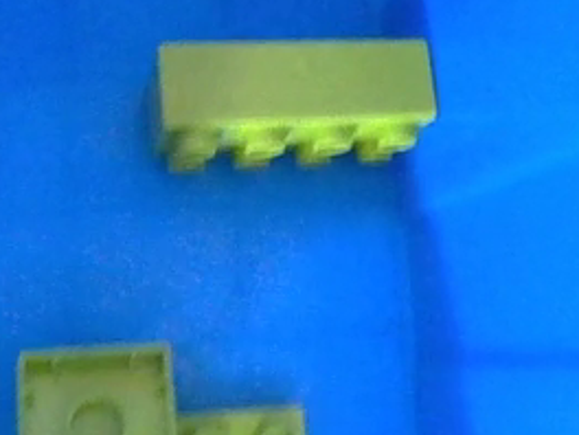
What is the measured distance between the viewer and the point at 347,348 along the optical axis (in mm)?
218

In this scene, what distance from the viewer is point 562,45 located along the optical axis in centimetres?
15.8

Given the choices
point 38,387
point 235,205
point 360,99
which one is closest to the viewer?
point 38,387

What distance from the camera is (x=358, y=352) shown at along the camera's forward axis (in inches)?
8.61

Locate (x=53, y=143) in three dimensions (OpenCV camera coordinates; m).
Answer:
(-0.058, -0.018, 0.209)

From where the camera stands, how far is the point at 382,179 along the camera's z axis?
22.7 centimetres

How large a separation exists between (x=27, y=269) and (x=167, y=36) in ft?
0.226

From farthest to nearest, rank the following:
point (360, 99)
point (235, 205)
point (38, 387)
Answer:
1. point (235, 205)
2. point (360, 99)
3. point (38, 387)

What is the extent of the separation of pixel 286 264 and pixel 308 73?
0.050 m

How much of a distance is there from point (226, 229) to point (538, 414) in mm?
86

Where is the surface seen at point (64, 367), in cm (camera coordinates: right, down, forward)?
(-4.7, 3.1, 17.9)

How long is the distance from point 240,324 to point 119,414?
4.5 cm

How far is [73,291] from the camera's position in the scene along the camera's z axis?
204 millimetres

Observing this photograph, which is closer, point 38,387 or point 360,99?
point 38,387

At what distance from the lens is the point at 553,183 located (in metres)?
0.162

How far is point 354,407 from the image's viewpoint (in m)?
0.216

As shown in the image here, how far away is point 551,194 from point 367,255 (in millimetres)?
68

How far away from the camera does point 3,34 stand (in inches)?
8.27

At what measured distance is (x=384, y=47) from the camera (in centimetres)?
20.2

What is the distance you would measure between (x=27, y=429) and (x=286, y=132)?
0.280 feet

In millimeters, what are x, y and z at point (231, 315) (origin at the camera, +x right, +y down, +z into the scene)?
(-14, 24, 213)

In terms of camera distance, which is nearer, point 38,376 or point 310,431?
point 38,376
